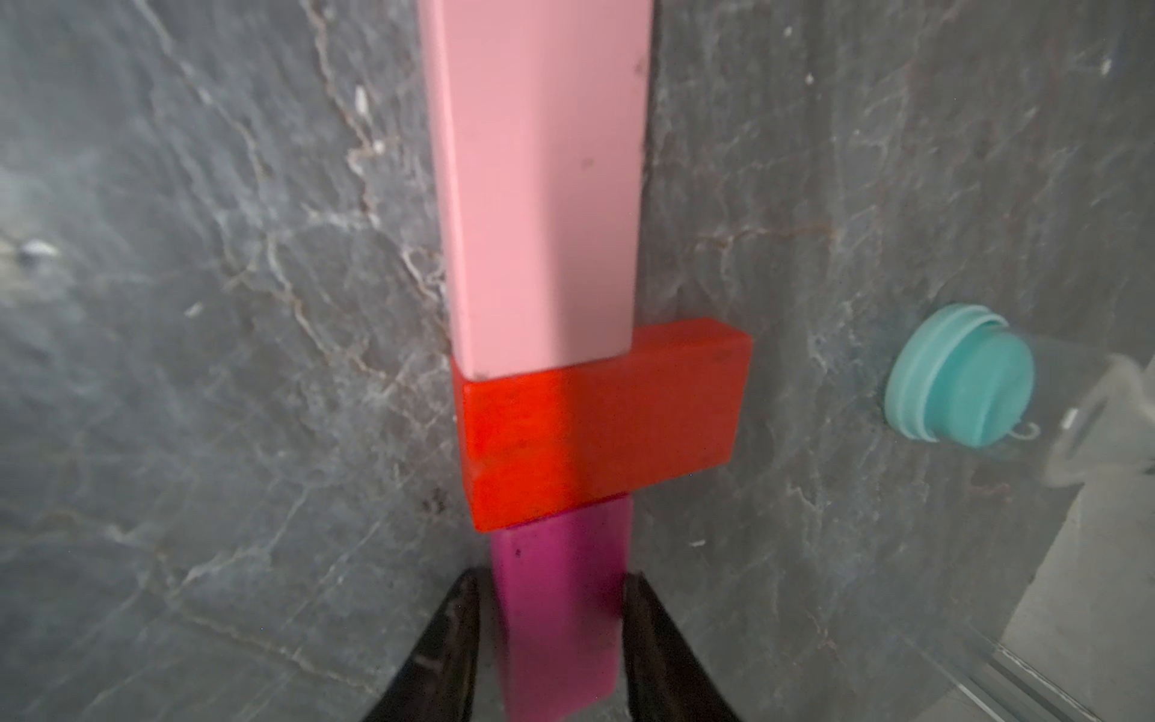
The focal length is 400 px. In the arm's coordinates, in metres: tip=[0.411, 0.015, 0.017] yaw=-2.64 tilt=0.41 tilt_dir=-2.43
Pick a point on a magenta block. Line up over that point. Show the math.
Magenta block: pixel (562, 625)
Going straight down, the gripper lands at: (558, 593)
Offset right in the picture ≈ -0.002 m
Offset up in the picture ≈ 0.001 m
Picture right, in the arm's axes = (cos(yaw), sin(yaw)) = (cos(-2.64), sin(-2.64)) = (-0.877, -0.481)
Picture up, in the arm's axes = (-sin(yaw), cos(yaw)) = (0.481, -0.877)
Move = offset right × picture right + offset up × picture up = -0.002 × (-0.877, -0.481) + 0.001 × (0.481, -0.877) = (0.002, 0.000) m
Goal = tip + move = (0.411, 0.015) + (0.002, 0.000) = (0.413, 0.015) m
Distance to move = √(0.002² + 0.000²) = 0.002 m
Lined up to begin with (within 0.02 m)? 0.002 < 0.02, so yes
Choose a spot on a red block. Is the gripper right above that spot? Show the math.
Red block: pixel (600, 432)
Going straight down, the gripper lands at: (558, 593)
Offset right in the picture ≈ 0.005 m
Offset up in the picture ≈ 0.044 m
Picture right, in the arm's axes = (cos(yaw), sin(yaw)) = (cos(-2.64), sin(-2.64)) = (-0.877, -0.481)
Picture up, in the arm's axes = (-sin(yaw), cos(yaw)) = (0.481, -0.877)
Move = offset right × picture right + offset up × picture up = 0.005 × (-0.877, -0.481) + 0.044 × (0.481, -0.877) = (0.017, -0.041) m
Goal = tip + move = (0.411, 0.015) + (0.017, -0.041) = (0.428, -0.026) m
Distance to move = √(0.017² + (-0.041)²) = 0.044 m
Lined up (within 0.02 m)? 0.044 ≥ 0.02, so no
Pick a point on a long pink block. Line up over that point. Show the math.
Long pink block: pixel (543, 187)
Going straight down, the gripper lands at: (558, 593)
Offset right in the picture ≈ -0.005 m
Offset up in the picture ≈ 0.083 m
Picture right, in the arm's axes = (cos(yaw), sin(yaw)) = (cos(-2.64), sin(-2.64)) = (-0.877, -0.481)
Picture up, in the arm's axes = (-sin(yaw), cos(yaw)) = (0.481, -0.877)
Move = offset right × picture right + offset up × picture up = -0.005 × (-0.877, -0.481) + 0.083 × (0.481, -0.877) = (0.044, -0.070) m
Goal = tip + move = (0.411, 0.015) + (0.044, -0.070) = (0.455, -0.055) m
Distance to move = √(0.044² + (-0.070)²) = 0.083 m
Lined up to begin with (within 0.02 m)? 0.083 ≥ 0.02, so no
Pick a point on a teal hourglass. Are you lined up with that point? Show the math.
Teal hourglass: pixel (962, 388)
Going straight down, the gripper lands at: (558, 593)
Offset right in the picture ≈ 0.123 m
Offset up in the picture ≈ 0.033 m
Picture right, in the arm's axes = (cos(yaw), sin(yaw)) = (cos(-2.64), sin(-2.64)) = (-0.877, -0.481)
Picture up, in the arm's axes = (-sin(yaw), cos(yaw)) = (0.481, -0.877)
Move = offset right × picture right + offset up × picture up = 0.123 × (-0.877, -0.481) + 0.033 × (0.481, -0.877) = (-0.092, -0.088) m
Goal = tip + move = (0.411, 0.015) + (-0.092, -0.088) = (0.319, -0.073) m
Distance to move = √((-0.092)² + (-0.088)²) = 0.127 m
Lined up (within 0.02 m)? 0.127 ≥ 0.02, so no
